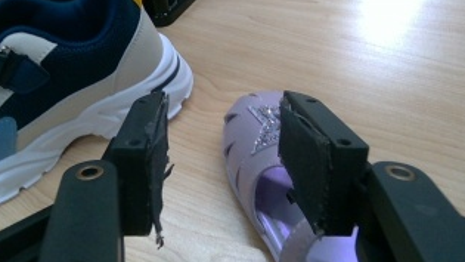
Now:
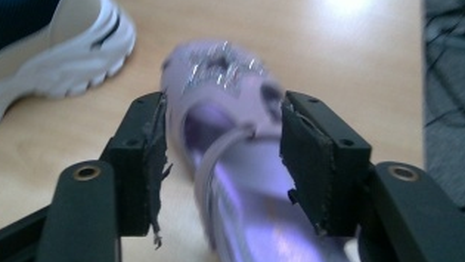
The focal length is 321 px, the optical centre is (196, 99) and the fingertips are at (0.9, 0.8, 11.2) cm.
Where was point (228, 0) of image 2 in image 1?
[284, 43]
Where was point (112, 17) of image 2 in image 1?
[173, 62]
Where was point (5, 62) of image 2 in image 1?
[69, 106]
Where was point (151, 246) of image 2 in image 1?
out of view
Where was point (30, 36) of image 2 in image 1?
[96, 82]
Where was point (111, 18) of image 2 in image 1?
[171, 64]
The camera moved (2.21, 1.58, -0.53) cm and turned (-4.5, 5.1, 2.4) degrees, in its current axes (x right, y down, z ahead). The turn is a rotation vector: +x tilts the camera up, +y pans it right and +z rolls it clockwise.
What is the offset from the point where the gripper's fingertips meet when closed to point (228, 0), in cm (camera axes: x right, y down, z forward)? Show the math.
Match in image 1: (284, 43)
Lens distortion: small
Without the rotation = (284, 43) rotated by (4.5, -5.1, -2.4) degrees = (252, 15)
Shift in x = 252 − 228 = 24 px
Pixels from centre = 252 − 196 = 56 px
Depth = (focal length × move right − pixels from centre × move ahead) / shift = (321 × 2.21 − 56 × (-0.53)) / 24 = (709.41 − (-29.68)) / 24 = 739.09 / 24 = 30.8 cm
Right of the camera = (x − centre x) × depth / focal length = (228 − 196) × 30.8 / 321 = 3.1 cm
Down from the camera = (y − centre y) × depth / focal length = (0 − 99) × 30.8 / 321 = -9.5 cm
Offset = (right, down, depth) − fingertips = (3.1, -9.5, 30.8) − (0.9, 0.8, 11.2) = (2.2, -10.3, 19.6) cm
Between the fingers? no
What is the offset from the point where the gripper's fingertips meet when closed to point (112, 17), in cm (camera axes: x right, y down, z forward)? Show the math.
Match in image 1: (173, 62)
Lens distortion: small
Without the rotation = (173, 62) rotated by (4.5, -5.1, -2.4) degrees = (141, 37)
Shift in x = 141 − 112 = 29 px
Pixels from centre = 141 − 196 = -55 px
Depth = (focal length × move right − pixels from centre × move ahead) / shift = (321 × 2.21 − (-55) × (-0.53)) / 29 = (709.41 − 29.15) / 29 = 680.26 / 29 = 23.5 cm
Right of the camera = (x − centre x) × depth / focal length = (112 − 196) × 23.5 / 321 = -6.1 cm
Down from the camera = (y − centre y) × depth / focal length = (17 − 99) × 23.5 / 321 = -6.0 cm
Offset = (right, down, depth) − fingertips = (-6.1, -6.0, 23.5) − (0.9, 0.8, 11.2) = (-7.0, -6.8, 12.3) cm
Between the fingers? no
